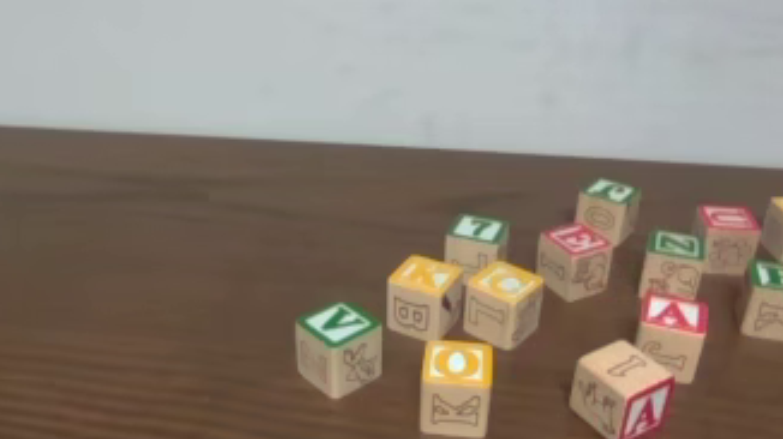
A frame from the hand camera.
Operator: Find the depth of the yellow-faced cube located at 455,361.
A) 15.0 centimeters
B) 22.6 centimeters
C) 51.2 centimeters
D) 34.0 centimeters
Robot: D) 34.0 centimeters
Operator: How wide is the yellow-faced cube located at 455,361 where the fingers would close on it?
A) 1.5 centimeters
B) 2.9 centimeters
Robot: B) 2.9 centimeters
